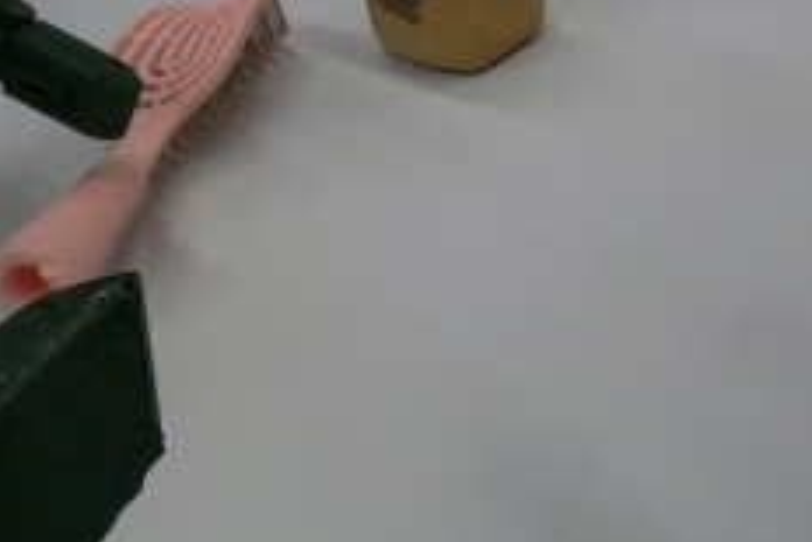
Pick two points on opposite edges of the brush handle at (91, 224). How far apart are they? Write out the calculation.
Physical size ≈ 6.9 cm
Edge pixels: (0, 302), (149, 175)
Size in the image = √((149 - 0)² + (302 - 175)²) = 196 px
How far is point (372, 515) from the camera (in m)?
0.18
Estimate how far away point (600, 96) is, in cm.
30.7
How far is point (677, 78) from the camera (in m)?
0.31
